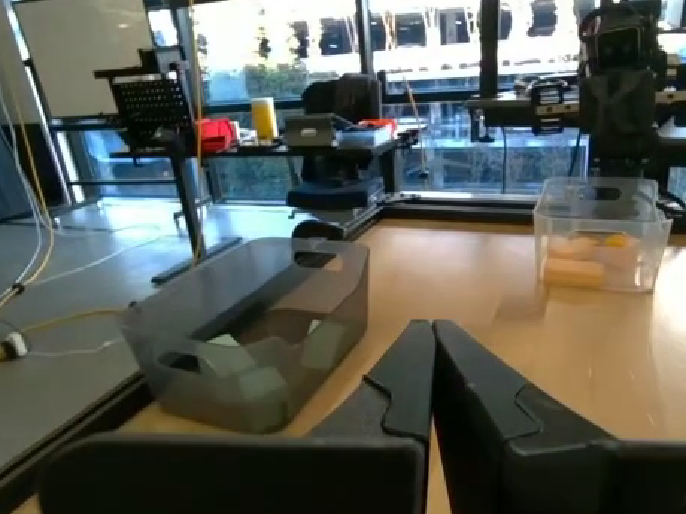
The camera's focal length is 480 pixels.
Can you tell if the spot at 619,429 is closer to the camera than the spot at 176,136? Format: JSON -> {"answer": true}
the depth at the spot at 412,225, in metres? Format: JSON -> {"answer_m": 0.781}
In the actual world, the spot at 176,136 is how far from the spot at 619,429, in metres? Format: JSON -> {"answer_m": 2.281}
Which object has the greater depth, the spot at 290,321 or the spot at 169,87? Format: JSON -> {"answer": "spot at 169,87"}
